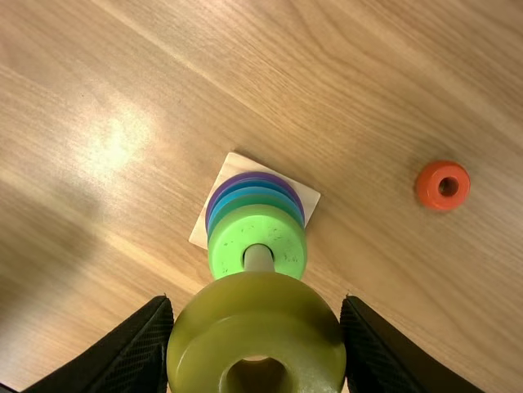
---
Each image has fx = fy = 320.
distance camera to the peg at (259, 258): 15.0 centimetres.
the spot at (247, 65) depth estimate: 26.1 centimetres.
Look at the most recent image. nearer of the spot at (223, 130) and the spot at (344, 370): The spot at (344, 370).
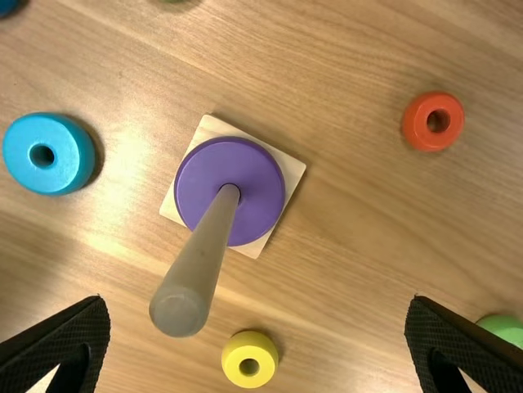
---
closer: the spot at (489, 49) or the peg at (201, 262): The peg at (201, 262).
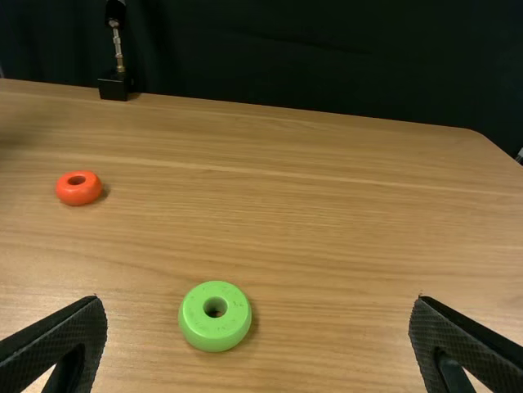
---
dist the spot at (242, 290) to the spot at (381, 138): 40.0 centimetres.
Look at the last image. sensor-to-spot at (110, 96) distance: 54.4 centimetres.
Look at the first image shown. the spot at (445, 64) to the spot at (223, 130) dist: 19.8 centimetres.
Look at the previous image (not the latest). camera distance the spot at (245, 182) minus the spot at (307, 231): -5.0 centimetres.
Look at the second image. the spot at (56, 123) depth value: 22.4 centimetres.
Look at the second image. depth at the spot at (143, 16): 22.7 centimetres.
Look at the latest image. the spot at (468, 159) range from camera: 51.8 centimetres.
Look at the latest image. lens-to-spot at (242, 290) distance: 26.8 centimetres.
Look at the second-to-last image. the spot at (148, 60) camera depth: 23.4 centimetres.
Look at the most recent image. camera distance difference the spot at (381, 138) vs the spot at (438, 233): 18.7 centimetres.
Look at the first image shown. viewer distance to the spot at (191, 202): 27.8 centimetres.
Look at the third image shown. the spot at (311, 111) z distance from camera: 60.5 centimetres.
